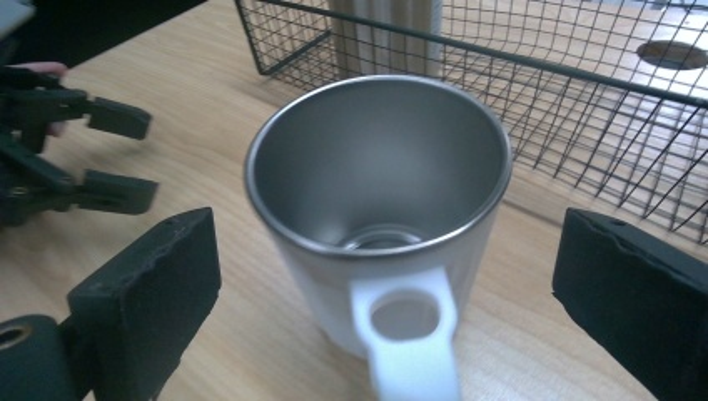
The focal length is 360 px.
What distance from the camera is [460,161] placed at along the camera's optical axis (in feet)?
0.48

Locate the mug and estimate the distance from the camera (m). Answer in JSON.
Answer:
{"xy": [376, 167], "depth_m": 0.170}

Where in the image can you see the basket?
(586,109)

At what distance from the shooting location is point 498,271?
19.6 cm

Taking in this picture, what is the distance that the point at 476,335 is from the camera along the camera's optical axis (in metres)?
0.18

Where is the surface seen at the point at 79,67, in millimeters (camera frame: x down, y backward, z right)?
(-160, -435, -331)

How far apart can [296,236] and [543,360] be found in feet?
0.45

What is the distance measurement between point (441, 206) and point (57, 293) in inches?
9.22

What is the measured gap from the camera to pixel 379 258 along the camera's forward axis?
9.3 centimetres

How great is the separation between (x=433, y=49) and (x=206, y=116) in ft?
0.67

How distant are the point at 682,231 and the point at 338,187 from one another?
191mm

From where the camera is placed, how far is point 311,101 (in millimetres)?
146

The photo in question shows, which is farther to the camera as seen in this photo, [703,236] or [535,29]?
[535,29]

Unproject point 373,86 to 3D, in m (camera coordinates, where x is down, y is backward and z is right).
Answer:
(-0.047, -0.150, 0.008)

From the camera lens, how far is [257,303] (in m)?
0.20

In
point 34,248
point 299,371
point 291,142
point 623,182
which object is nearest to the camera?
point 291,142

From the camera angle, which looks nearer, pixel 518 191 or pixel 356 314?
pixel 356 314

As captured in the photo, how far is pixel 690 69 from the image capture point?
290mm

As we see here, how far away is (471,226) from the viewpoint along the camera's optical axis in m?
0.10
